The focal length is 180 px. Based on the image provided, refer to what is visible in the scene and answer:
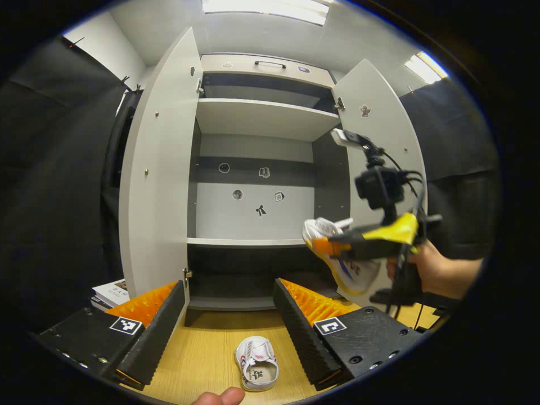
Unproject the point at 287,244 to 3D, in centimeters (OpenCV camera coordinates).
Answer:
(4.7, 11.8, 43.7)

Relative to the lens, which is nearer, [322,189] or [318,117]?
[318,117]

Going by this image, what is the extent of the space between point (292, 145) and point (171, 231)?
23.12 inches

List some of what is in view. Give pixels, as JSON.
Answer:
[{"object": "wooden floor", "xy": [207, 359]}]

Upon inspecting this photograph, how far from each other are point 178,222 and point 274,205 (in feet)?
1.325

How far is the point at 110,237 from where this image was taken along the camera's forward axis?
2.100 ft

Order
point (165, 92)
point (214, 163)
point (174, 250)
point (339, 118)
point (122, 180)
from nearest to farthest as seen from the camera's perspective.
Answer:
point (122, 180) → point (165, 92) → point (174, 250) → point (339, 118) → point (214, 163)

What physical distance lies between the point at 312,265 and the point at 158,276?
59.4cm

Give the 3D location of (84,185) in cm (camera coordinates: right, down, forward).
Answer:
(-85.5, -10.0, 49.6)

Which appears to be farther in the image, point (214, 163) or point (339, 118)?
point (214, 163)

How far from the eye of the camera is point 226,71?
0.435 meters

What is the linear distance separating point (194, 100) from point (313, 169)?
52.3cm

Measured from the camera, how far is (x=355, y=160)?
0.456 meters

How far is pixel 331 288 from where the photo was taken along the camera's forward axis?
498mm

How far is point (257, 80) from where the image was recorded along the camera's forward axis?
496 mm

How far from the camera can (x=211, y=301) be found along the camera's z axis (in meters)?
0.382

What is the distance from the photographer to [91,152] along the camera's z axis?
0.524 m

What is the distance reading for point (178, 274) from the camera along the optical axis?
0.303 metres
